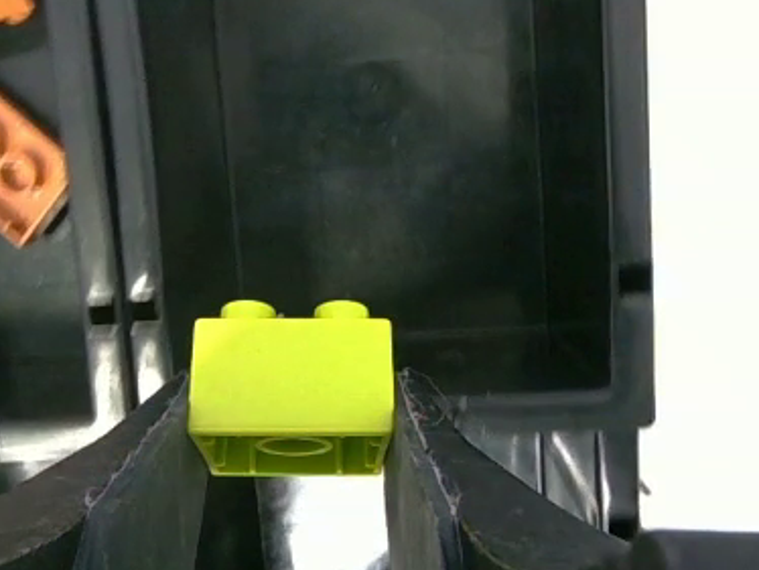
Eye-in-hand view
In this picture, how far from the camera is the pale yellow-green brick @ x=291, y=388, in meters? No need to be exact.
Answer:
Close to 0.12 m.
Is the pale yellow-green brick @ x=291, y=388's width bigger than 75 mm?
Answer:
no
